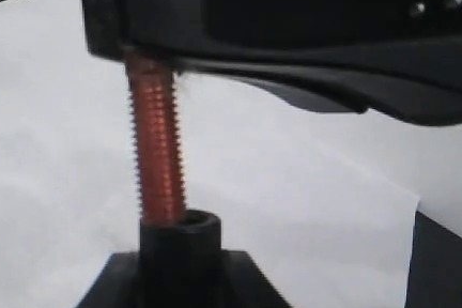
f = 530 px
### The copper bolt located at (155, 140) — depth? [m]
0.105

### length the copper bolt located at (155, 140) please
[m]
0.034

### How far back from the lens is the black sleeve located at (178, 266)? [m]
0.103

